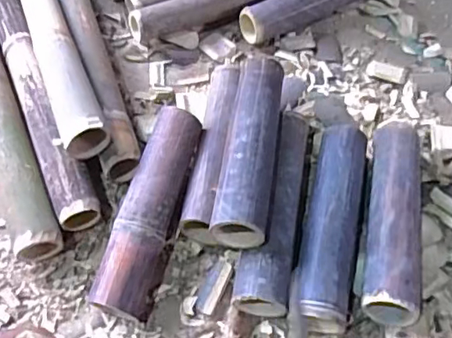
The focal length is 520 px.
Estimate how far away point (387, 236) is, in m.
0.606
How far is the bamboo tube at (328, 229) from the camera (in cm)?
63.7
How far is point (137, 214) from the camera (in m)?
0.610
